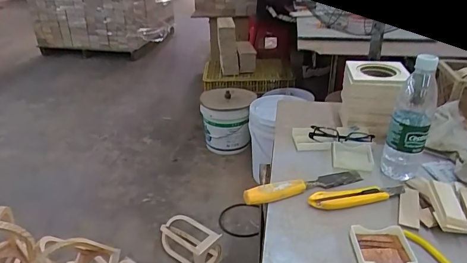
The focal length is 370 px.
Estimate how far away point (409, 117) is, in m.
0.628
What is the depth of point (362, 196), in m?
0.626
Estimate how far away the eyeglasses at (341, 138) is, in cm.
79.6
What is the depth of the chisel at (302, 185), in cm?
65.9
